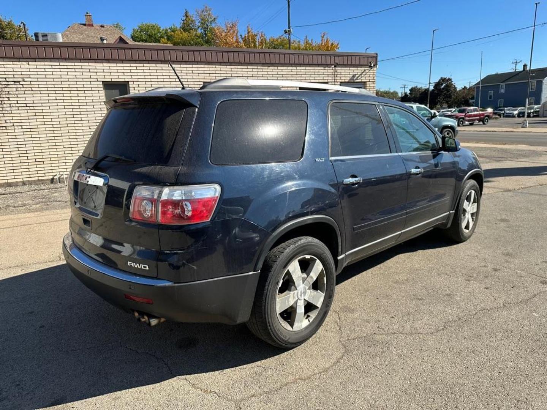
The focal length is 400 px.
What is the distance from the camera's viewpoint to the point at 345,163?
10.7 feet

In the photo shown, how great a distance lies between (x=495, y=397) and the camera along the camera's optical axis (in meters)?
2.38

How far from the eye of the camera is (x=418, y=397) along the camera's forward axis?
2402mm

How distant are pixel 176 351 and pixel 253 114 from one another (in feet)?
6.00

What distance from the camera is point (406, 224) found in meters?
4.00

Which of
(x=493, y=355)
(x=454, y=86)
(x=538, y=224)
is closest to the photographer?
(x=493, y=355)

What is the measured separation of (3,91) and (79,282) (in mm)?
7099

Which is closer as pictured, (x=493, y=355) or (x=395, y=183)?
(x=493, y=355)

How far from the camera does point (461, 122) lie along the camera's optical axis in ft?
147

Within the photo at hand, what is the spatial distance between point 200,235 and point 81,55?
9067 mm

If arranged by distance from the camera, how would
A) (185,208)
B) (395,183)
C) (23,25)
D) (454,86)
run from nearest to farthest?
(185,208) → (395,183) → (23,25) → (454,86)

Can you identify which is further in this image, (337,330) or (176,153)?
(337,330)

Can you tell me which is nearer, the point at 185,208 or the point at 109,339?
the point at 185,208

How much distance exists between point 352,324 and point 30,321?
2.72m

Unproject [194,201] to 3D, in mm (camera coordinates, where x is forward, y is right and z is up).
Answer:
(2350, -467, 21)

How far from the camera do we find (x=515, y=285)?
3.88 metres

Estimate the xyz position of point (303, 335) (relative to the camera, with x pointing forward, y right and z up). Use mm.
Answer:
(2953, 221, -970)

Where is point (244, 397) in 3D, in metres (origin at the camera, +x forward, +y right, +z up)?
(2.45, -0.18, -1.19)

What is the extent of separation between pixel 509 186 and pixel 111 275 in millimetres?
8878

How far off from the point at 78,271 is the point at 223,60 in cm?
924

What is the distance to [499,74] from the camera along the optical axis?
259 ft

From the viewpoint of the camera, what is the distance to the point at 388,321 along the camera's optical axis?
3285mm

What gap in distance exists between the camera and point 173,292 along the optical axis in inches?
93.4
